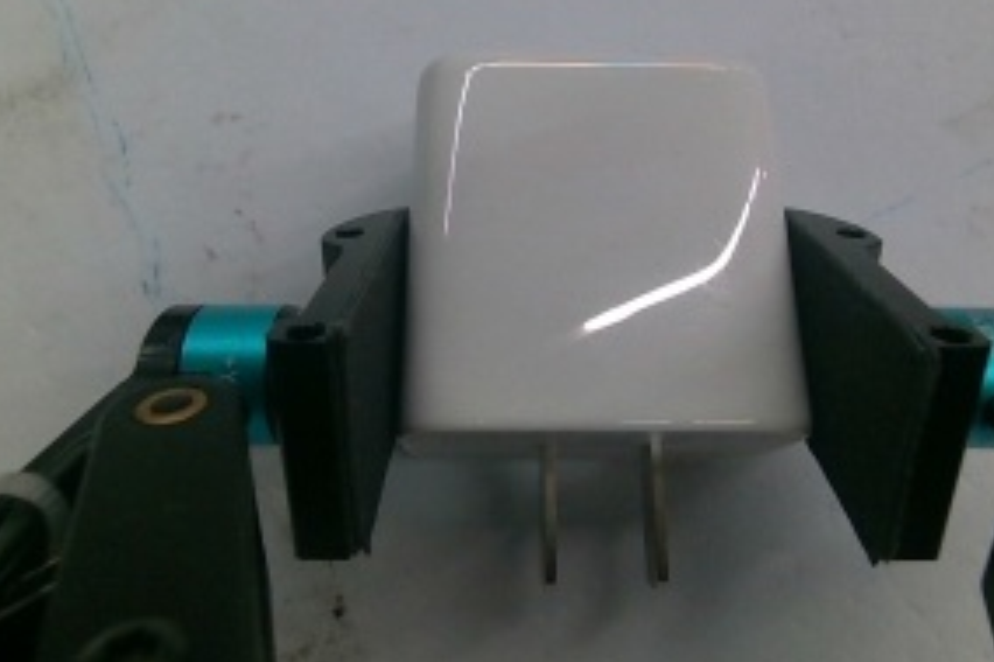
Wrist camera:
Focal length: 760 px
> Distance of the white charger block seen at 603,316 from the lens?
About 0.079 meters.
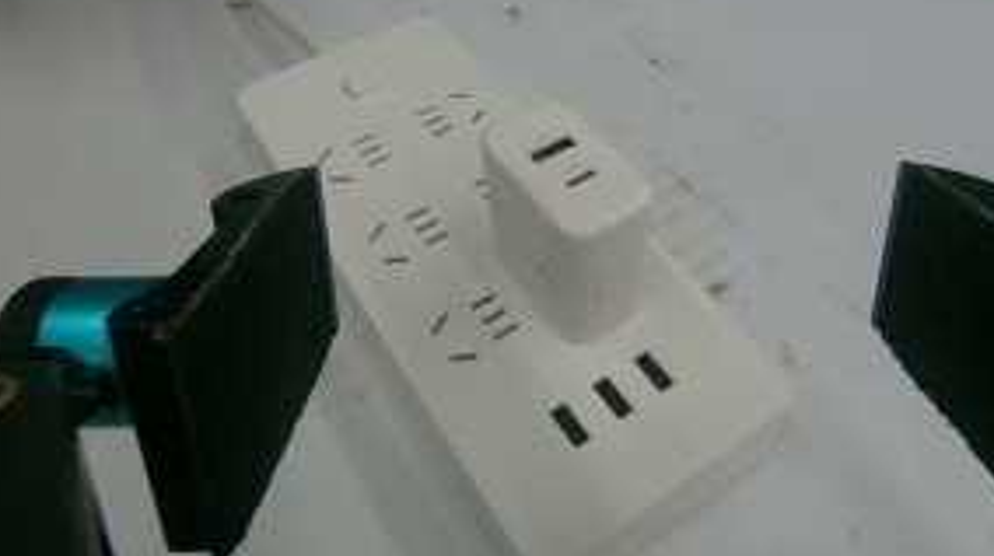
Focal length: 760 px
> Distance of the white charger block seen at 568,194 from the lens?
About 0.186 meters.
